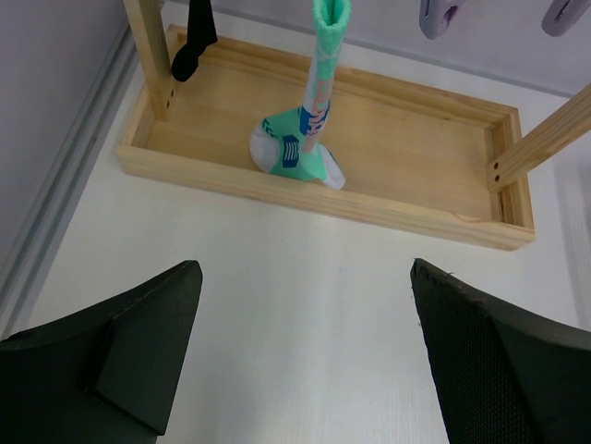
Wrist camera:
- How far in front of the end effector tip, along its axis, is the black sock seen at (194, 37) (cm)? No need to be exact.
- 39 centimetres
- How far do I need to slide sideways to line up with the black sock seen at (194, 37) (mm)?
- Left by 139 millimetres
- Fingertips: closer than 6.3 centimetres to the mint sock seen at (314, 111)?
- Nope
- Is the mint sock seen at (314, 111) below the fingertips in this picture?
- Nope
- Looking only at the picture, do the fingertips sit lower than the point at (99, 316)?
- Nope
